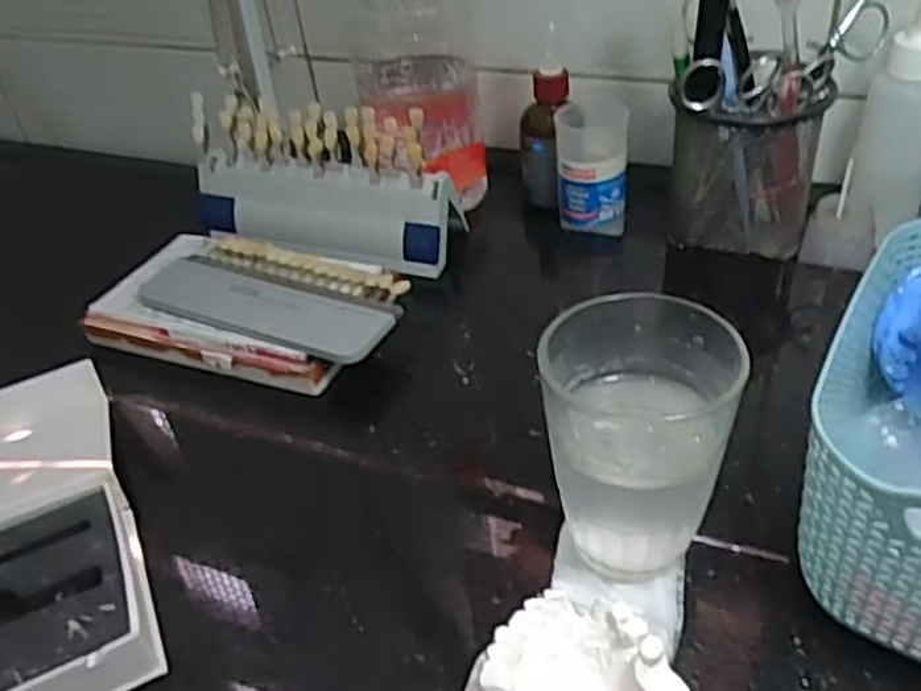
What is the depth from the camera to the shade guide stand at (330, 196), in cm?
50.7
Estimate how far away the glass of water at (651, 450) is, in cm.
30.3
